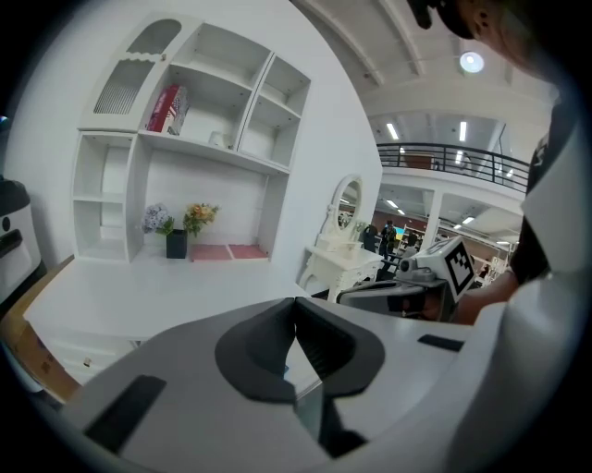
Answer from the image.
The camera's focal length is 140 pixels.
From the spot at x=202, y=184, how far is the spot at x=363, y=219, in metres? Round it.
1.93 metres.

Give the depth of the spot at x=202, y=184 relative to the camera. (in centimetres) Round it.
67 centimetres.

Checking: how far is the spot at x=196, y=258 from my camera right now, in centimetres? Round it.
59 centimetres.

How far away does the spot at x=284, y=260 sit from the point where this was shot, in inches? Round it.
47 inches.

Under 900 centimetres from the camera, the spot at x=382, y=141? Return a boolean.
True

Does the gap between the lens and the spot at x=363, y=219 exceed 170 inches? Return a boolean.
False

